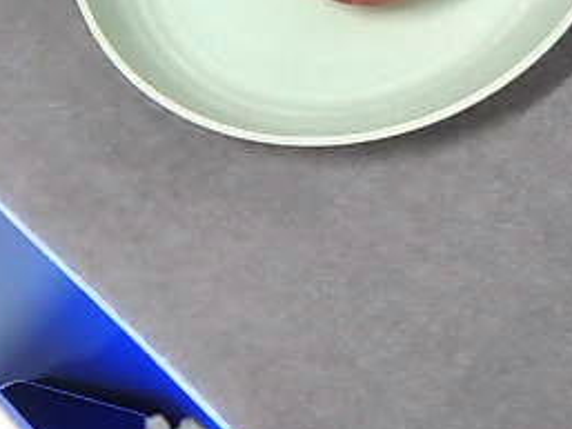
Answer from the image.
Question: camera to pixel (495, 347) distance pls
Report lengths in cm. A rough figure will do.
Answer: 34cm.

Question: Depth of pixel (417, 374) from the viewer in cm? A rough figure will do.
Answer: 34cm.

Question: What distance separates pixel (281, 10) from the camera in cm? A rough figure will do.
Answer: 39cm.

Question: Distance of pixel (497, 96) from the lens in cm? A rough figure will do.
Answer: 37cm.

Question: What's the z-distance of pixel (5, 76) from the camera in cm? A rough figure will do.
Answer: 39cm.

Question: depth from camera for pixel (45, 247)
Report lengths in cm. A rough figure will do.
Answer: 37cm.

